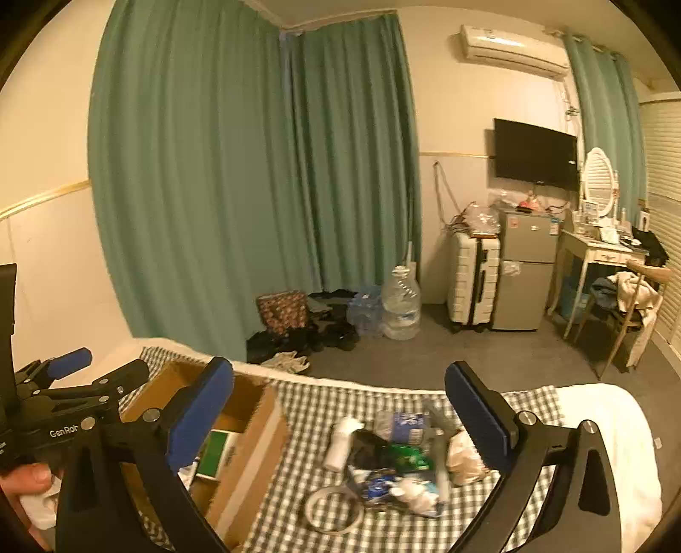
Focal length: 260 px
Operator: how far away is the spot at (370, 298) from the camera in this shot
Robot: 170.3 cm
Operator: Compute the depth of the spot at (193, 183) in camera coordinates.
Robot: 96.9 cm
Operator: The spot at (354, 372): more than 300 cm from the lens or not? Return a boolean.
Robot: false
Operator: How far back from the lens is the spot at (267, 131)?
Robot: 147.8 cm
